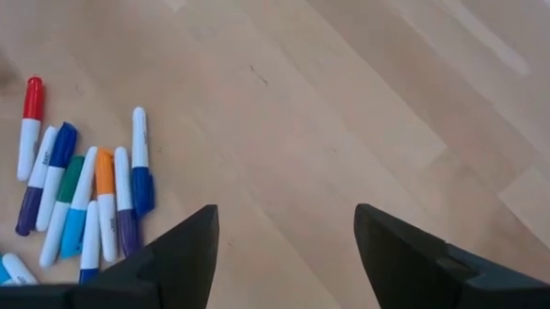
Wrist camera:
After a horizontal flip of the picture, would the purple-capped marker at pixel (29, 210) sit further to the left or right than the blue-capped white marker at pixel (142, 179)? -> Right.
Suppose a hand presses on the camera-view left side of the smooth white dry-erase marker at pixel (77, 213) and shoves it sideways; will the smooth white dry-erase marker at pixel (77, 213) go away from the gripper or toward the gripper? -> Toward the gripper.
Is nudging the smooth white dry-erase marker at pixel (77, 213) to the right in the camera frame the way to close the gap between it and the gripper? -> Yes.
